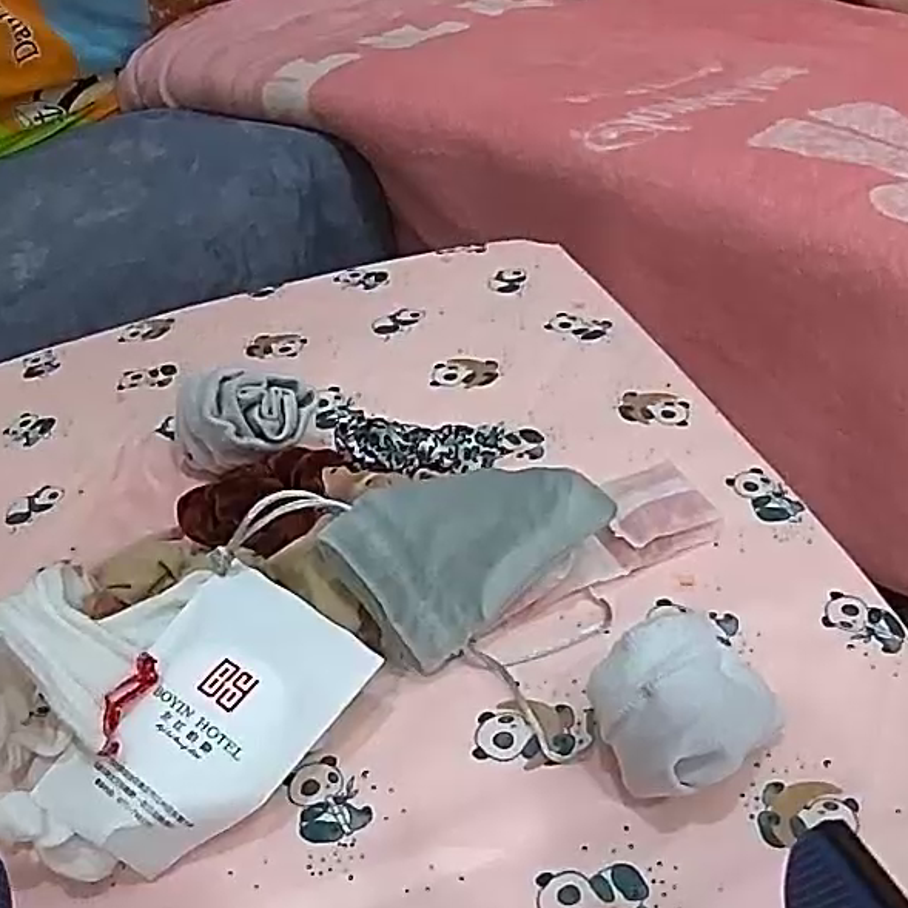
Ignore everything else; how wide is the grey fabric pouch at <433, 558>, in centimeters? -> 5.6 cm
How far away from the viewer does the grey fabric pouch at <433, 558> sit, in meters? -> 0.333 m
